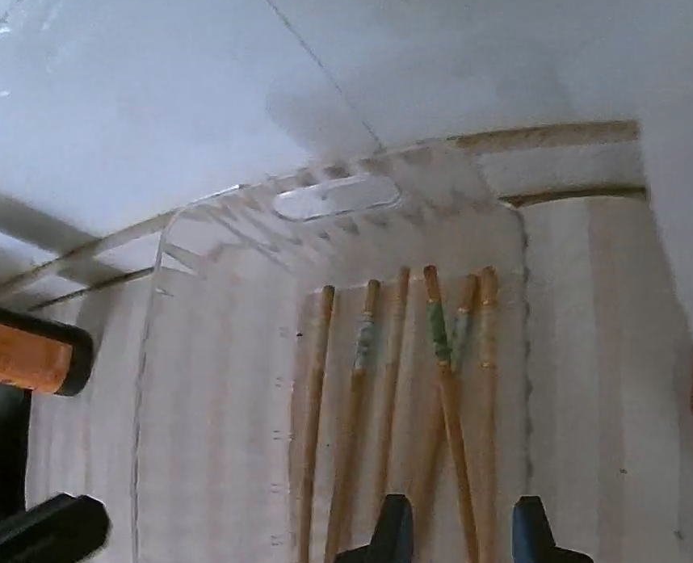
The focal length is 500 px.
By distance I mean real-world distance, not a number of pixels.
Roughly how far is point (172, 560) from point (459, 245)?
0.926 feet

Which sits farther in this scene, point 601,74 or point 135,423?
point 135,423

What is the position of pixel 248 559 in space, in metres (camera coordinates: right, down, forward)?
(-0.068, 0.163, 0.268)

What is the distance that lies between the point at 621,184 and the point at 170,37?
0.230m

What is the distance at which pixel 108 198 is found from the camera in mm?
319

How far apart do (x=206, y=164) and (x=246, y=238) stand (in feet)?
0.234

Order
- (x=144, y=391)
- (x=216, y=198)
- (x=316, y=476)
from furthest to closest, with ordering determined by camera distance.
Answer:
1. (x=144, y=391)
2. (x=216, y=198)
3. (x=316, y=476)

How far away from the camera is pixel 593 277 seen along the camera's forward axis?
22.8 centimetres

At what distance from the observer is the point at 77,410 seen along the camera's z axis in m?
0.398

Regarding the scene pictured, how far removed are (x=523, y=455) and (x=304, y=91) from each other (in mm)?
202

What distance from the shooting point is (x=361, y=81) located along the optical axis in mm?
214

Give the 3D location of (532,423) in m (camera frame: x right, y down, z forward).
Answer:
(0.088, 0.067, 0.218)

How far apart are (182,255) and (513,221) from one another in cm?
24.3

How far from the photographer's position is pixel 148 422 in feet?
1.131

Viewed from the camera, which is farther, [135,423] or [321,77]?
[135,423]

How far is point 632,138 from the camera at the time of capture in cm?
20.6

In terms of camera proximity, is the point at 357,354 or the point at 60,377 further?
the point at 60,377

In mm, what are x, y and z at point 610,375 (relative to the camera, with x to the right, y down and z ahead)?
(123, 42, 208)

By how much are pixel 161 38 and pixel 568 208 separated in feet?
0.713

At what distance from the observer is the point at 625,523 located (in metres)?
0.180

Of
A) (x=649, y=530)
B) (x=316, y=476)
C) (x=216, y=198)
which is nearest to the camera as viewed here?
(x=649, y=530)

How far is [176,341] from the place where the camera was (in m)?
0.353

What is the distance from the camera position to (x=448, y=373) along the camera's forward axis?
9.59 inches
